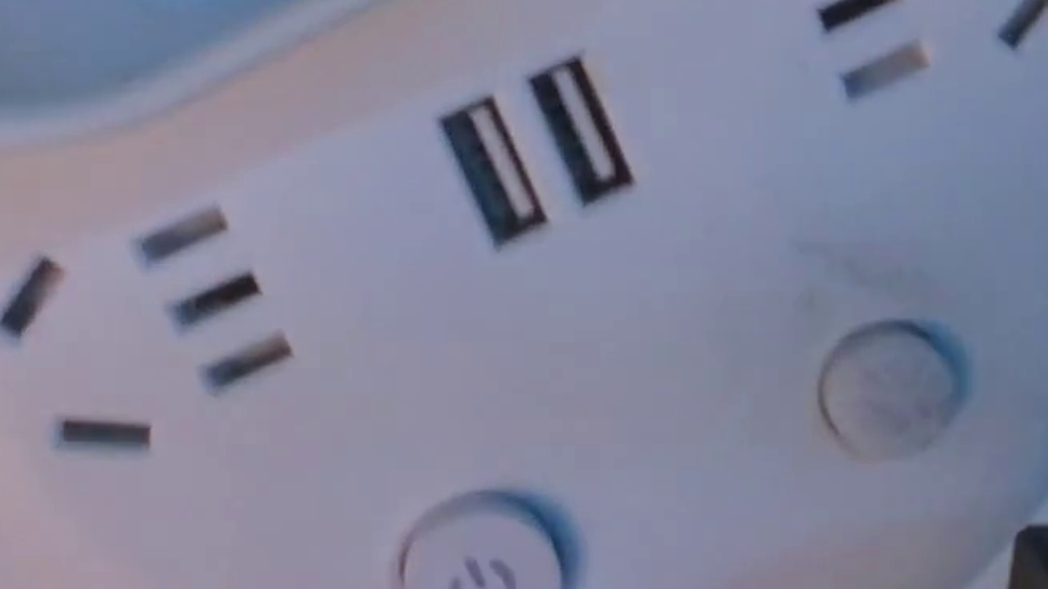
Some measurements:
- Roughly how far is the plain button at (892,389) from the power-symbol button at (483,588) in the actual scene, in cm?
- About 4.4 cm, straight-line.
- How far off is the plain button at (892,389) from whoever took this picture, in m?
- It's roughly 0.139 m from the lens.
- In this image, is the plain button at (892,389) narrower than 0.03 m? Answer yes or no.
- Yes.
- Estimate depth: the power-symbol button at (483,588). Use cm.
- Estimated at 13.9 cm.
